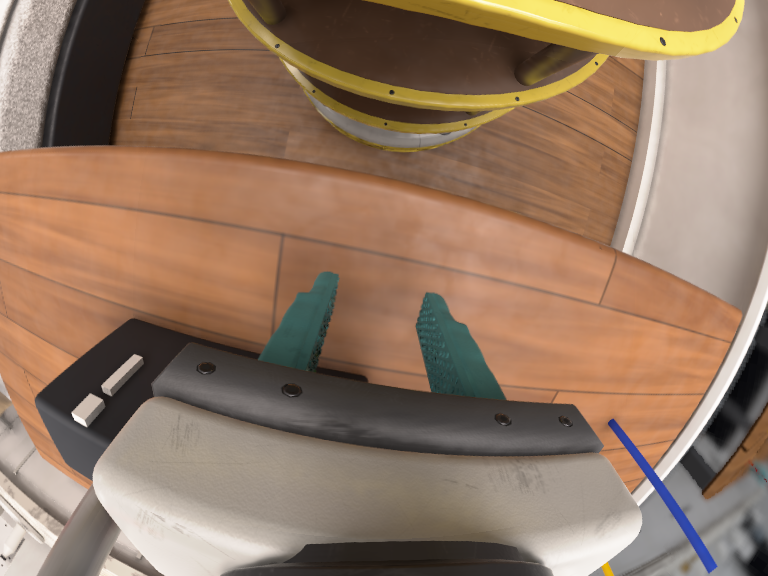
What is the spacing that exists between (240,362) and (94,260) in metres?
0.27

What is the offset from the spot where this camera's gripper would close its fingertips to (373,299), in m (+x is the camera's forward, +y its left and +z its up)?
(0.037, 0.004, 0.000)

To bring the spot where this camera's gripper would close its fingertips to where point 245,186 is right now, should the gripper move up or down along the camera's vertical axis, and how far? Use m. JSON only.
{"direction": "up", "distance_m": 0.076}

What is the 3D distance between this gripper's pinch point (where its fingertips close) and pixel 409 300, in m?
0.04

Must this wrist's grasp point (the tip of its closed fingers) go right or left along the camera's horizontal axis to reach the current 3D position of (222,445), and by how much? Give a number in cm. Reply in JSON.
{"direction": "left", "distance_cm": 2.4}

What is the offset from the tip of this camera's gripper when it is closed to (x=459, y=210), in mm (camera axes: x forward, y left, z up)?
(17, -53, 59)

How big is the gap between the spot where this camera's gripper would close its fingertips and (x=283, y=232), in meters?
0.08

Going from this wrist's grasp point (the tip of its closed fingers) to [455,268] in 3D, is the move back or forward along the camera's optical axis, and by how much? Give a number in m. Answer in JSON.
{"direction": "forward", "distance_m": 0.031}

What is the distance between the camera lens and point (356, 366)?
0.24 meters

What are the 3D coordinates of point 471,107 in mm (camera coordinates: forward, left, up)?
(309, -98, 202)

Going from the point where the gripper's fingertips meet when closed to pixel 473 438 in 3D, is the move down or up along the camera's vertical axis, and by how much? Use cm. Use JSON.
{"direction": "down", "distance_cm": 2.5}

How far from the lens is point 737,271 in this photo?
50.1cm

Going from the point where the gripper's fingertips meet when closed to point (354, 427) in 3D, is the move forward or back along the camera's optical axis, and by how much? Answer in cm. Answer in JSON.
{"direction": "back", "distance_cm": 12.6}

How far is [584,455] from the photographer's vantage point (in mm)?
59

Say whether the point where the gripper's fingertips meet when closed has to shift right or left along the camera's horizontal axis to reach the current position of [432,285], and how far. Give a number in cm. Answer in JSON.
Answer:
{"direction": "right", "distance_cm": 3.7}

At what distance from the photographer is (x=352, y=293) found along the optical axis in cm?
22.1

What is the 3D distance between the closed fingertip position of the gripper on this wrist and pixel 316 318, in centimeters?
6.7

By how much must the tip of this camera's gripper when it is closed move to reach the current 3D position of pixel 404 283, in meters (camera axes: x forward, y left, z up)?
(0.034, -0.017, 0.011)

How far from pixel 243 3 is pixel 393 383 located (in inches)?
17.90

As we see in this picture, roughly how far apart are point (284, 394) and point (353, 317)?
0.16m
